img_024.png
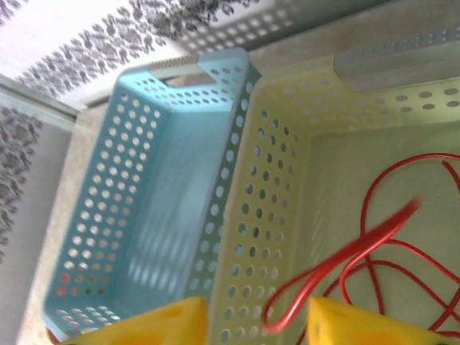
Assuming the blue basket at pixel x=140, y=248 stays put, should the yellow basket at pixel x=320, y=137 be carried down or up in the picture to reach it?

down

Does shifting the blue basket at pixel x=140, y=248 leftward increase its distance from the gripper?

yes

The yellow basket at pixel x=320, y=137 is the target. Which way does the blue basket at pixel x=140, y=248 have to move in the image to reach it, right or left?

right

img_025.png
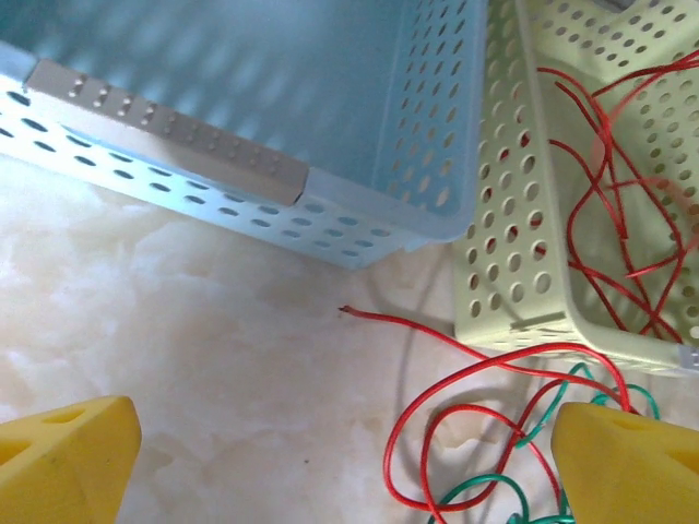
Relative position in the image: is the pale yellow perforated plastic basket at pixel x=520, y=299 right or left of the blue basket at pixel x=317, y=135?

right

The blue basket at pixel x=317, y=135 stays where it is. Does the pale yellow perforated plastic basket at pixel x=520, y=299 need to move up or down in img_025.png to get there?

up

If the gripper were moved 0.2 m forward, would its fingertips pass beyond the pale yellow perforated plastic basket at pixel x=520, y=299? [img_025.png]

yes

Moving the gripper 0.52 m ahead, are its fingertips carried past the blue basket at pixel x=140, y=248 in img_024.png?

yes

